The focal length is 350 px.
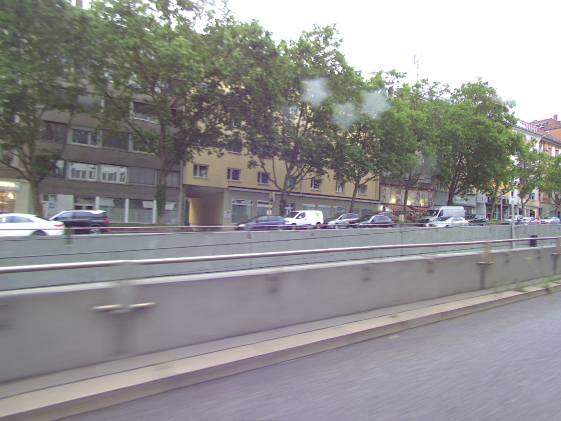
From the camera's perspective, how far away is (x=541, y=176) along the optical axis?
2609 inches

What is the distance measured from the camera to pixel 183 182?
34974 millimetres

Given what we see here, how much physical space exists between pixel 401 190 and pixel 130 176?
125 ft

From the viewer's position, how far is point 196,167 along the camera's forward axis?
35811mm

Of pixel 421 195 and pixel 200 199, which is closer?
pixel 200 199

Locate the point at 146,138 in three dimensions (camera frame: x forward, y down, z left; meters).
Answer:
(33.37, -6.81, 13.15)

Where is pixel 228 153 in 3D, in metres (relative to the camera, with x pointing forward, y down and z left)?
(37.49, -5.98, 5.73)

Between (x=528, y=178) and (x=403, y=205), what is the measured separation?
2943cm

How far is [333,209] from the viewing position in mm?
45438

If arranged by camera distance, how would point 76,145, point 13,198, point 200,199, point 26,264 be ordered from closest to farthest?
1. point 26,264
2. point 76,145
3. point 13,198
4. point 200,199

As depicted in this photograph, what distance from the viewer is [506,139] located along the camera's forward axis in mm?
42317

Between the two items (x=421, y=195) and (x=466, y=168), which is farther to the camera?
(x=421, y=195)

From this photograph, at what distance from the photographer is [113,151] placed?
3152 centimetres

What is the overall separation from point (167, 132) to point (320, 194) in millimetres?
22056

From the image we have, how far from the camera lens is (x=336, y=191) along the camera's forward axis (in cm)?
4559

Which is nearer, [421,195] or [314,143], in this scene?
[314,143]

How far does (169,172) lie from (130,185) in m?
3.94

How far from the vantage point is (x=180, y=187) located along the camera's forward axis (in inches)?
1372

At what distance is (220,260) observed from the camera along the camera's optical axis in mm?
13649

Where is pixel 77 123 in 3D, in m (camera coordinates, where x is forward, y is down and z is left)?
(30.02, -7.47, 18.16)

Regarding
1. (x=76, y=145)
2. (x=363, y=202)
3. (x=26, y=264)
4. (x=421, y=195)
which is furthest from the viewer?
(x=421, y=195)

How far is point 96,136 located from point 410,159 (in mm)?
31309

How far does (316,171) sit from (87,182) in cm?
2309
